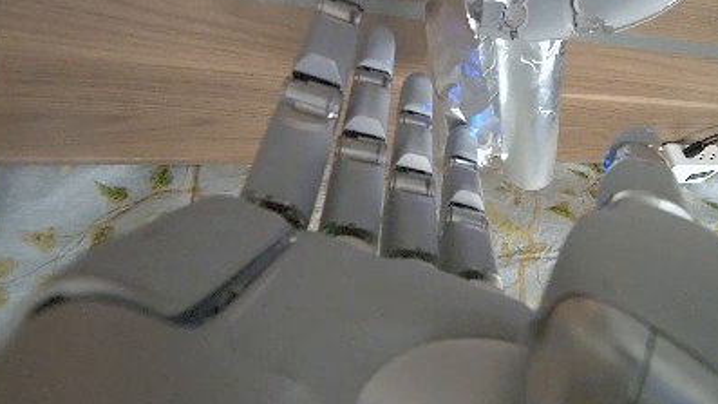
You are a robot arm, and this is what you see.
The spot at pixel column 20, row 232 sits 52.4 centimeters from the camera.
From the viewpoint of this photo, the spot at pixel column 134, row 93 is 44.8 centimeters away.
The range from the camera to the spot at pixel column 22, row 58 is 40.7 centimeters.
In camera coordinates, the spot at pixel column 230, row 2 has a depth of 35.9 centimeters.
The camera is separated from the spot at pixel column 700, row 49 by 42.4 centimeters.
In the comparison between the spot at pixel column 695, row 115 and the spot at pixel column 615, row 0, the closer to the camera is the spot at pixel column 615, row 0.
